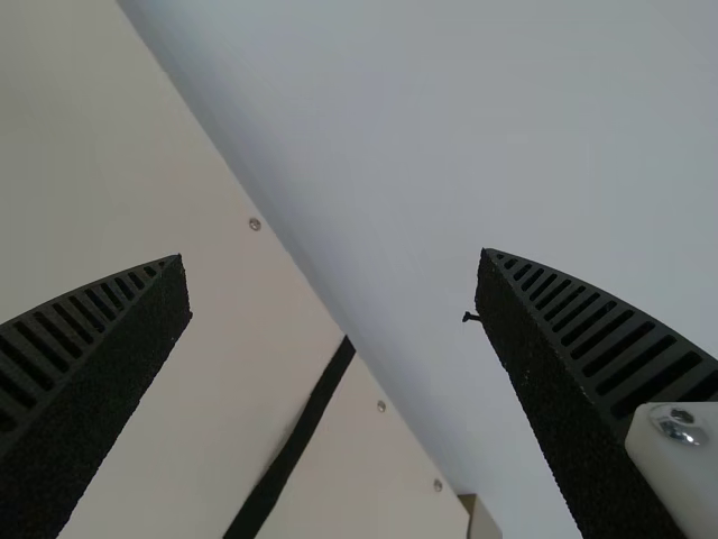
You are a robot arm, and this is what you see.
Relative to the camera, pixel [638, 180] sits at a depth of 38.2cm.
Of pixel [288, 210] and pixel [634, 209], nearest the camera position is pixel [634, 209].
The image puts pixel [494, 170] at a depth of 41.8cm.
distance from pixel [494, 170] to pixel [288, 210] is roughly 22.8cm
